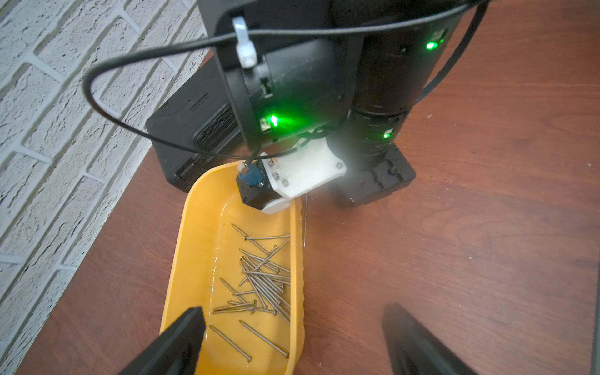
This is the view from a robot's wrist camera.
In the left-right direction, the yellow storage box near 194,252 is displaced from the claw by 0.138 m to the left.
Along the tool axis, the yellow storage box near 194,252 sits beyond the tool tip by 0.162 m.
